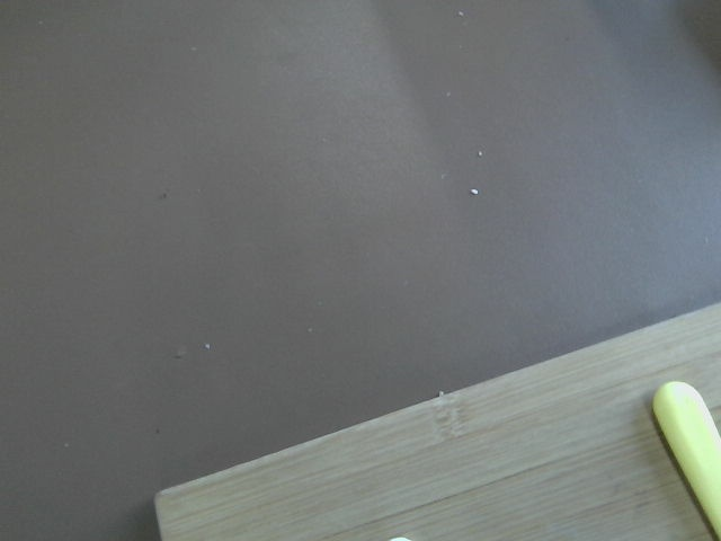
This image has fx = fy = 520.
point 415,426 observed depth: 0.241 m
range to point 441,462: 0.235 m
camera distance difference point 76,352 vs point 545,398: 0.048 m
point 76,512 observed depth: 0.263 m
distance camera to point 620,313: 0.263 m
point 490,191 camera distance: 0.288 m
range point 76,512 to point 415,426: 0.178 m
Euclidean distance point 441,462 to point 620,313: 0.118 m
